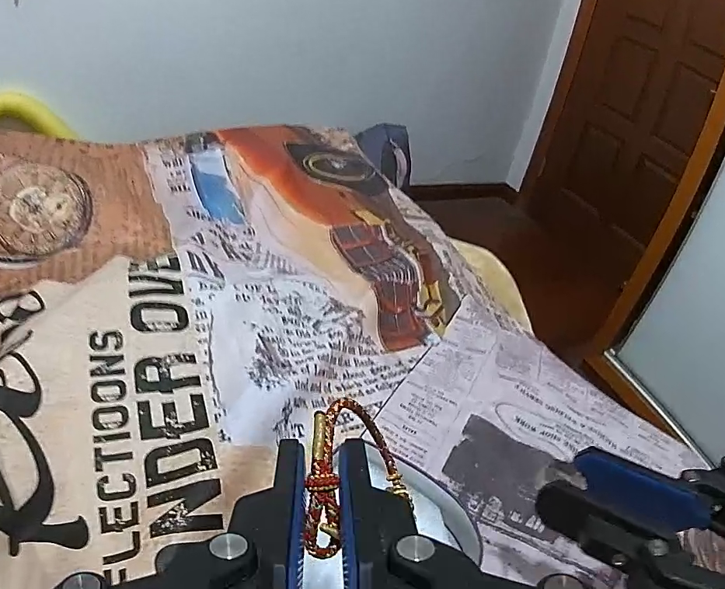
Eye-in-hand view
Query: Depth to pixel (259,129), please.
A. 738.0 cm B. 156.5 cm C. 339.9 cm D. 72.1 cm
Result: D
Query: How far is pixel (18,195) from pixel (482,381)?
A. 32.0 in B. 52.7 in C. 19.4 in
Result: C
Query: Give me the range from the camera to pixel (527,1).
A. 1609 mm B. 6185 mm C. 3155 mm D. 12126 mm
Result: A
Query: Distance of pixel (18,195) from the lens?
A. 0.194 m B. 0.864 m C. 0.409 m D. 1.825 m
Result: C
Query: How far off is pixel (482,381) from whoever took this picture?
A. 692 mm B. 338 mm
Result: B
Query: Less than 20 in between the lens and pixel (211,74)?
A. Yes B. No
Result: B
